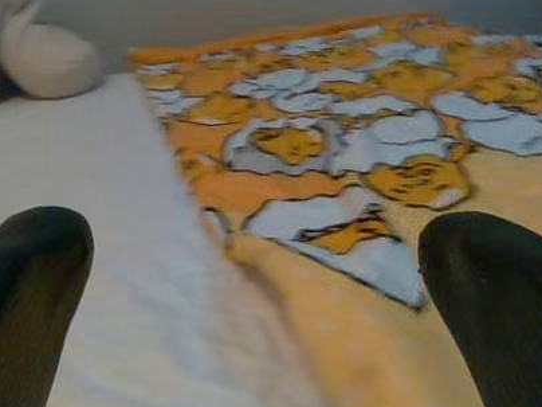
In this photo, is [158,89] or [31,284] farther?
[158,89]

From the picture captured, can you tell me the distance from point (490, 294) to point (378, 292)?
0.969 feet

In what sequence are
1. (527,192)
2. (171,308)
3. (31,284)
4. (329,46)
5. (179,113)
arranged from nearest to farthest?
(31,284) < (171,308) < (527,192) < (179,113) < (329,46)

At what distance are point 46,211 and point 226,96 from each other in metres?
0.885

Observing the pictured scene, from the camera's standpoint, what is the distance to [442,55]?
106.4 cm

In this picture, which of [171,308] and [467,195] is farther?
[467,195]

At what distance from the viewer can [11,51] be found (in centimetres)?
104.8

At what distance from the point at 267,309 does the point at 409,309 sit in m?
0.125

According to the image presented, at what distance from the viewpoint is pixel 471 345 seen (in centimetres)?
9.4

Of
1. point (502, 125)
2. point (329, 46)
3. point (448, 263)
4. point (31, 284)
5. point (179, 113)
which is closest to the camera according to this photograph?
point (31, 284)

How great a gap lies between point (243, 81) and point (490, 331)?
986 millimetres

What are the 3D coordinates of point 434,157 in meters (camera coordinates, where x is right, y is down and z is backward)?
(0.191, -0.054, -0.667)

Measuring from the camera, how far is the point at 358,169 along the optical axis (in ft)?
2.119

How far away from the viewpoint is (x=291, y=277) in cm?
39.0

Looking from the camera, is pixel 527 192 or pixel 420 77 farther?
pixel 420 77

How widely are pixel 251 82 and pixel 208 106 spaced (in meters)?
0.147

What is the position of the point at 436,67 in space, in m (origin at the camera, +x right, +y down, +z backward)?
(0.293, -0.242, -0.996)

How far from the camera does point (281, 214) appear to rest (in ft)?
1.891

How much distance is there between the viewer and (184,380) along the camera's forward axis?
0.395 metres

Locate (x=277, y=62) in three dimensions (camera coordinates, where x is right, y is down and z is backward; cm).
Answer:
(1.2, -29.3, -113.5)

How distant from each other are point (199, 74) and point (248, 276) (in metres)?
0.702

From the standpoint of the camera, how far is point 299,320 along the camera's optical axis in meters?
0.371

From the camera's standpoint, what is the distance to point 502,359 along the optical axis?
8.5cm
